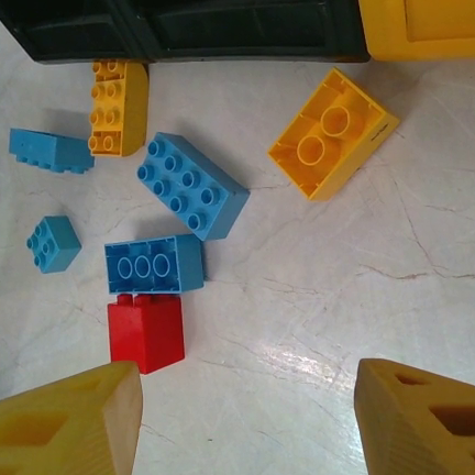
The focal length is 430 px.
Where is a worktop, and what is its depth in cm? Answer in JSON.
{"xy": [443, 287], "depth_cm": 17.8}
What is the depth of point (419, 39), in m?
0.146
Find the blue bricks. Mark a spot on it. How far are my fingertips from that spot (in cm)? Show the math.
Where the fingertips would meet: at (247, 384), depth ≈ 9.3 cm
Blue bricks: at (192, 186), depth ≈ 22.6 cm
Forward = object depth - fingertip depth = 22.6 - 9.3 = 13.3 cm
Right of the fingertips ≈ -2.6 cm
Down from the fingertips ≈ -5.3 cm
Total distance = √(forward² + right² + down²) = √(13.3² + (-2.6)² + (-5.3)²) = 14.6 cm
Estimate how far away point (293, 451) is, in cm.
22.3
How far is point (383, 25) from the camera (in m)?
0.147
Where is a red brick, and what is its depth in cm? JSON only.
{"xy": [147, 333], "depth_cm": 24.4}
